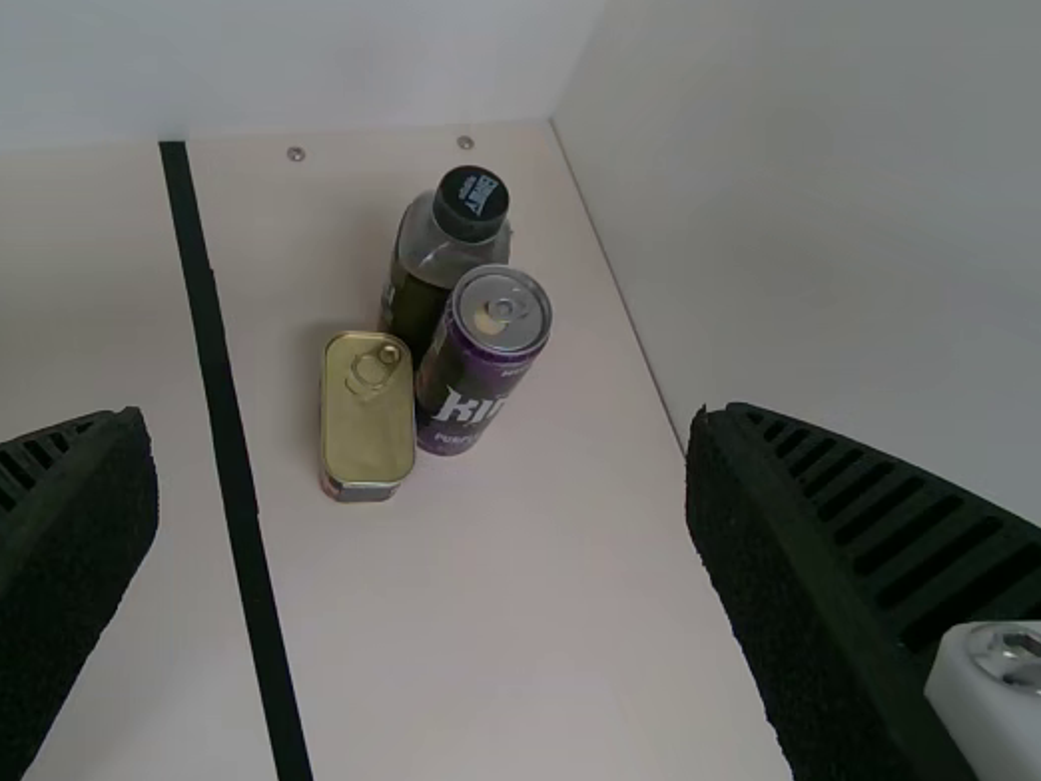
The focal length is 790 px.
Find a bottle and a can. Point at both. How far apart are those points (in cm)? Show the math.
Bottle: at (457, 230), depth ≈ 42.2 cm
Can: at (497, 323), depth ≈ 40.8 cm
Gap across the image ≈ 5.6 cm
Depth gap = 42.2 − 40.8 = 1.4 cm
Distance = √(gap across the image² + depth gap²) = √(5.6² + 1.4²) = 5.8 cm
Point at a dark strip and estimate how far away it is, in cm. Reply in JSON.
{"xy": [200, 279], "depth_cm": 54.1}
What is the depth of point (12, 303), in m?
0.500
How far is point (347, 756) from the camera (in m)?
0.438
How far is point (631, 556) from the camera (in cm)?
53.3
